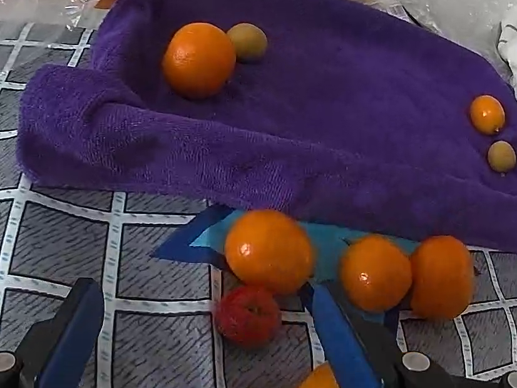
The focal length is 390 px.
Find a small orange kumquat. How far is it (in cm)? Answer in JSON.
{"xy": [487, 113], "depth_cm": 25.3}
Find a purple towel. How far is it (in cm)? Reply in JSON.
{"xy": [340, 127], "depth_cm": 22.2}
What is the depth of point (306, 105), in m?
0.229
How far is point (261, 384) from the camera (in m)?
0.127
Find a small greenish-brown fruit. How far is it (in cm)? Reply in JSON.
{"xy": [248, 41], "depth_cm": 23.3}
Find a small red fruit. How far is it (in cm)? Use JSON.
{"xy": [248, 315], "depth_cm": 12.7}
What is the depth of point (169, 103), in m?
0.201
